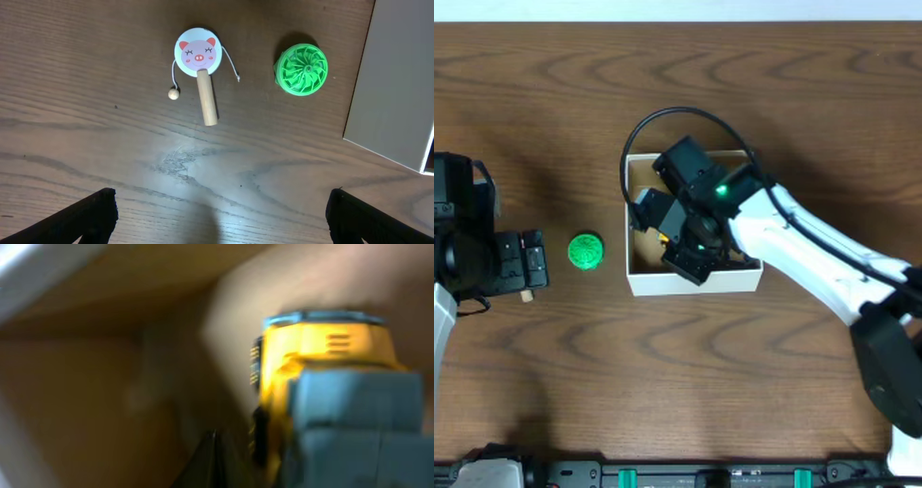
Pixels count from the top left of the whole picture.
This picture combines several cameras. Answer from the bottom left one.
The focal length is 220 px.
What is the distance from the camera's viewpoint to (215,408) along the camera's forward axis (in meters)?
0.15

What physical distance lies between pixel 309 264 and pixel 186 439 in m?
0.14

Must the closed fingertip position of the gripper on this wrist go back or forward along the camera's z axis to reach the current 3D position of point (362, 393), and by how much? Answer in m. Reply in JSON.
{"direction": "back", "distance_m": 0.025}

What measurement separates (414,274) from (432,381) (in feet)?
0.21

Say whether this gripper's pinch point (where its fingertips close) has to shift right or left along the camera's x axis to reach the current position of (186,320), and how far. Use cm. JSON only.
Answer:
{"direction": "left", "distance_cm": 1.8}

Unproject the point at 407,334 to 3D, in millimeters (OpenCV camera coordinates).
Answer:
(114, -18, 129)

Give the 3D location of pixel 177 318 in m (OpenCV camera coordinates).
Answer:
(-0.024, -0.030, 0.142)

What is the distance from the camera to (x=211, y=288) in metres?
0.14

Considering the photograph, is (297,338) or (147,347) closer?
(297,338)

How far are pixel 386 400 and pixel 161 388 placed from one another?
0.12 metres

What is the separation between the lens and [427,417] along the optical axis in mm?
133

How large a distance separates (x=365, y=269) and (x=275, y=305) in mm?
54

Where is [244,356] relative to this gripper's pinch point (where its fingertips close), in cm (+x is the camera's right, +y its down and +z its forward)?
(1.9, -4.0, 4.7)

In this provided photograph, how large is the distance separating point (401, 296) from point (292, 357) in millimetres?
91

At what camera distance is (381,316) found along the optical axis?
0.422 feet

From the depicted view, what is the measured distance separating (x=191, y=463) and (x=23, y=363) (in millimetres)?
70

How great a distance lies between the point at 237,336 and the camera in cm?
14.1

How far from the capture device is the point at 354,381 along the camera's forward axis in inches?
2.74

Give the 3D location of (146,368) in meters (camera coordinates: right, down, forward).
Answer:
(-0.045, 0.003, 0.145)

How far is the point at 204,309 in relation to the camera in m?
0.14

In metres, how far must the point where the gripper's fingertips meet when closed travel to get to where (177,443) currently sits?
0.06

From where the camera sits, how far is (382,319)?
129 millimetres

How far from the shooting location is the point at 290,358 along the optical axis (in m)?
0.09

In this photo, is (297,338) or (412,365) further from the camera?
(412,365)
